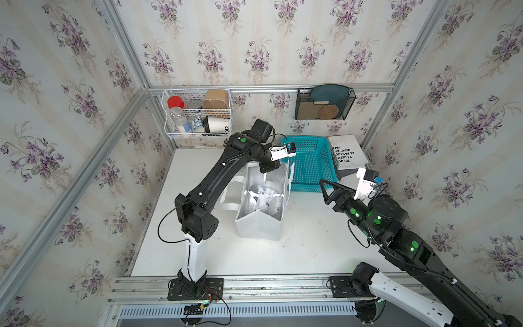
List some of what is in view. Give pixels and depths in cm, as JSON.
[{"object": "red lid jar", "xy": [173, 101], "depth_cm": 94.0}, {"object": "clear plastic bottle", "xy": [179, 120], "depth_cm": 93.3}, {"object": "teal plate in organizer", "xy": [331, 94], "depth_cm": 94.5}, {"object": "round cork coaster", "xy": [325, 112], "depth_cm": 99.3}]
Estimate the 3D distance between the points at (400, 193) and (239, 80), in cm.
96.2
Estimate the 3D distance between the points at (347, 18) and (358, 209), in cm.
74.1
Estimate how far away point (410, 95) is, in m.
0.92
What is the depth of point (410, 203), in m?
0.91
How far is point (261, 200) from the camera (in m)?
0.94
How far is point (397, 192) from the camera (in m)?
1.00
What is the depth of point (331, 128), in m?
1.19
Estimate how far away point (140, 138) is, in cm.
94.6
